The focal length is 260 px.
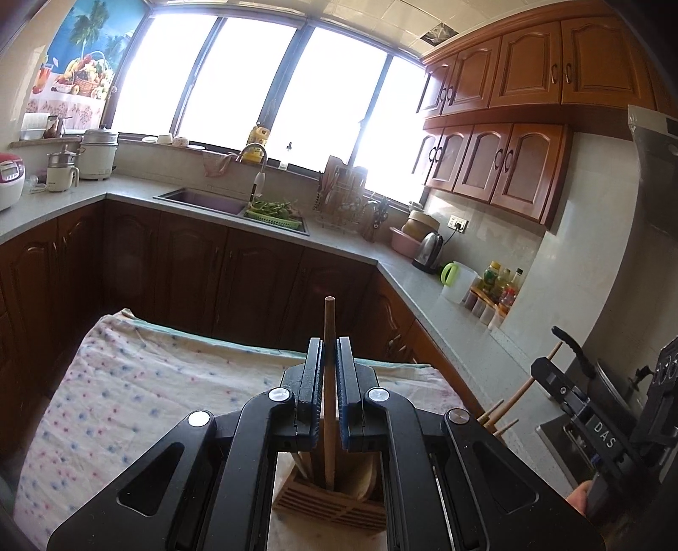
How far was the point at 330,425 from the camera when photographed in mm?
112

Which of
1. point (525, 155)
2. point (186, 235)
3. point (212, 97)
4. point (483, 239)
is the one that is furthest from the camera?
point (212, 97)

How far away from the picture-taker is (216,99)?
1400 mm

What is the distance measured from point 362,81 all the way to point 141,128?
166.6cm

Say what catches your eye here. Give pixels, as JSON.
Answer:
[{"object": "wooden utensil holder", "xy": [329, 505]}]

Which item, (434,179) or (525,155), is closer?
(525,155)

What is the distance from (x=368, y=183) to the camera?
179.4 centimetres

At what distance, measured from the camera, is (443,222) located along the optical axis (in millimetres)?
1630

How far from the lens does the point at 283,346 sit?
1.383 m

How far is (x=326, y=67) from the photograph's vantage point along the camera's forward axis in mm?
1416

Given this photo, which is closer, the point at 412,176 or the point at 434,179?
the point at 434,179

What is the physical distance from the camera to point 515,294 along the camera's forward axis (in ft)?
2.963

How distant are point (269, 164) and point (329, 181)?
43.8 cm

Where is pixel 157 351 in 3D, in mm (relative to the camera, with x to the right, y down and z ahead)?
(-297, 128, 380)

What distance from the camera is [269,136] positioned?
59.15 inches

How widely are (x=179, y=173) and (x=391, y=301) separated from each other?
1.474 m

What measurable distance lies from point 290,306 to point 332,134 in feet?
3.962

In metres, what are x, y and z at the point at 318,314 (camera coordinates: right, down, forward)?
(-0.040, 0.185, 1.328)
